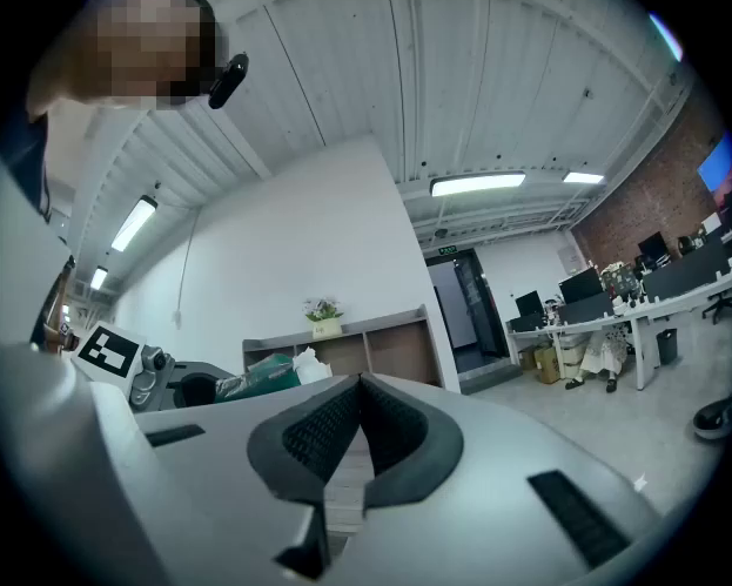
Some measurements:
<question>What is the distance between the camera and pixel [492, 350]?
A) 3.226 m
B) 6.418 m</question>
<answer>A) 3.226 m</answer>
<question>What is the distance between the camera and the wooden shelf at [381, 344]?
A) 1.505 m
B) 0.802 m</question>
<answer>B) 0.802 m</answer>
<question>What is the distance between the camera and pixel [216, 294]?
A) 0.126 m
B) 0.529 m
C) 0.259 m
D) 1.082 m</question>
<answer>D) 1.082 m</answer>
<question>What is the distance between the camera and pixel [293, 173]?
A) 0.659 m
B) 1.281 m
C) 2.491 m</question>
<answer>B) 1.281 m</answer>
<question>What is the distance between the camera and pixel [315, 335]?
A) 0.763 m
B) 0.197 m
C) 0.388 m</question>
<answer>A) 0.763 m</answer>
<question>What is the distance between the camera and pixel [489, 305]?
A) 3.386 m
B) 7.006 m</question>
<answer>A) 3.386 m</answer>
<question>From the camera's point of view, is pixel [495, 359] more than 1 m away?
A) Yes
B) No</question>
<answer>A) Yes</answer>
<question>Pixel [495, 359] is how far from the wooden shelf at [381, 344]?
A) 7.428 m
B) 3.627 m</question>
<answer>B) 3.627 m</answer>
